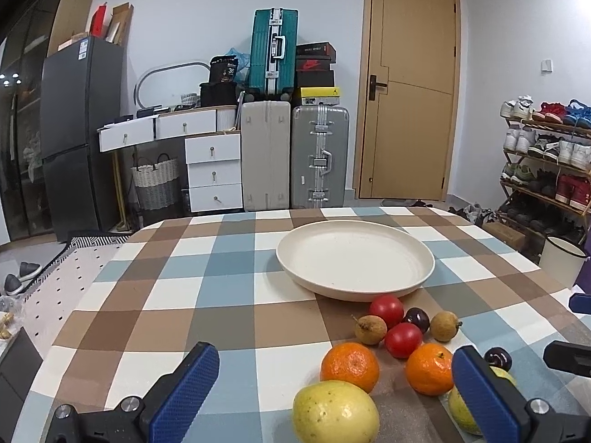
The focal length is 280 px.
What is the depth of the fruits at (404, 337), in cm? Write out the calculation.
Actual span ≈ 3.2 cm
Opposite edges: (389, 354), (416, 325)
Span in pixels = √((416 − 389)² + (354 − 325)²) = 40 px
Distance from the camera = focal length × actual span / span in pixels = 280 × 3.2 / 40 = 22.4 cm
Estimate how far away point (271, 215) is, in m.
0.52
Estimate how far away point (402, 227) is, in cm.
50.3
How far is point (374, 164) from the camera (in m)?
2.22
